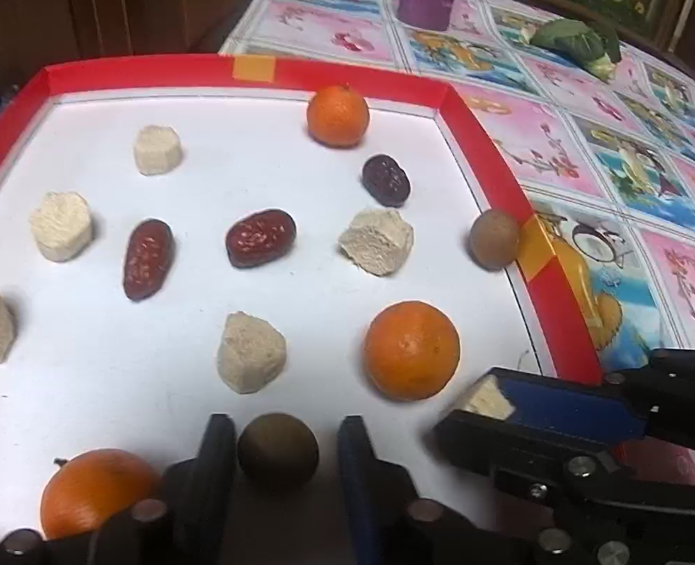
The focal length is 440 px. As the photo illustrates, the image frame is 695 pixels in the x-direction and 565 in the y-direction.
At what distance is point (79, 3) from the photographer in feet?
3.122

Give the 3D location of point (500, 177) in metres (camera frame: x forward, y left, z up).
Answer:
(0.210, -0.079, 0.054)

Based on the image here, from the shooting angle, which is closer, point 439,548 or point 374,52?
point 439,548

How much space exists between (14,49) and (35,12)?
0.179m

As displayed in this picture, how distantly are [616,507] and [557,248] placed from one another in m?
0.175

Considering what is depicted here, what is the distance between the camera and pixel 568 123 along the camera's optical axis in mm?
337

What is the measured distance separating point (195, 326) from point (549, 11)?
1485 millimetres

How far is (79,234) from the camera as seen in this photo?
144 millimetres

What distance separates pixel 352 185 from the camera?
0.681 feet

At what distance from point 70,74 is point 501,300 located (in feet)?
0.896

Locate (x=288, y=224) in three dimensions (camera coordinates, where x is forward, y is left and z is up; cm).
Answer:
(16.2, 2.2, 2.2)

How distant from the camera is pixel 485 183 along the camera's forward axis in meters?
0.222

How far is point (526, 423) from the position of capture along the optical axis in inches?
4.99

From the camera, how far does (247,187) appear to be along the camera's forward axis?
0.632ft

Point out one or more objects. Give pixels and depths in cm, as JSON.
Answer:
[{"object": "red-rimmed tray", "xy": [486, 148], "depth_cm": 22.2}, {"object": "green vegetable", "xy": [575, 38], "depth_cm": 46.2}, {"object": "brown round fruit", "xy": [277, 450], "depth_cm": 10.8}]

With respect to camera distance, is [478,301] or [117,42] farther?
[117,42]

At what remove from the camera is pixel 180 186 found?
18.6 cm

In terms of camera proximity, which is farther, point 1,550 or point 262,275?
point 262,275
